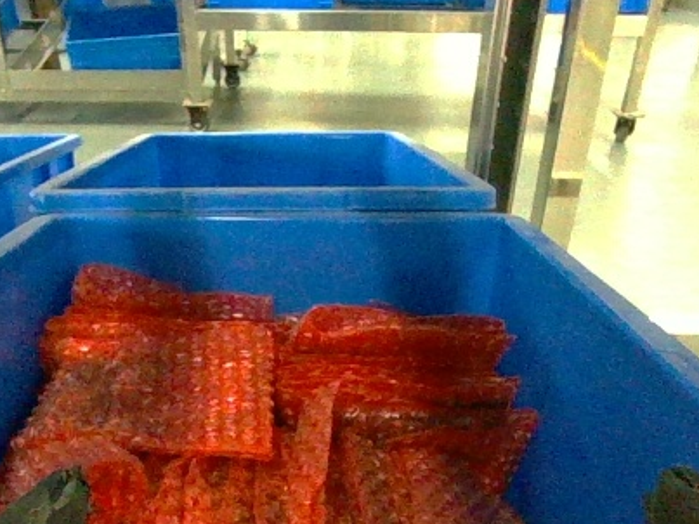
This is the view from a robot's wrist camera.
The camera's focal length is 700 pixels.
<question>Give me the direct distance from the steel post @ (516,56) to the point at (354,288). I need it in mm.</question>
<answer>377 mm.</answer>
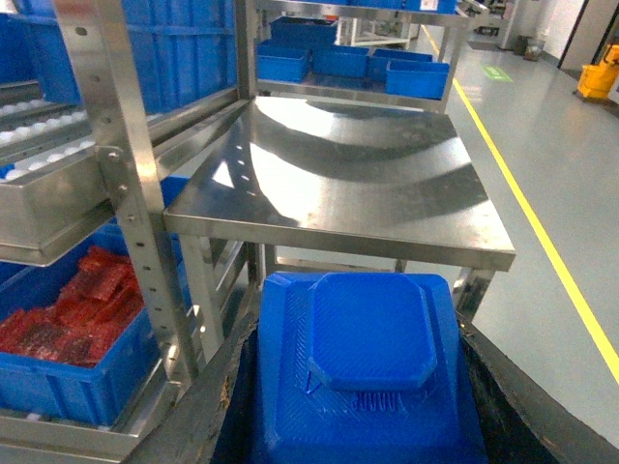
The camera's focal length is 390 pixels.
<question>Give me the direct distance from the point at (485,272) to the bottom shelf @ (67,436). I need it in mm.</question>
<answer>835 mm.</answer>
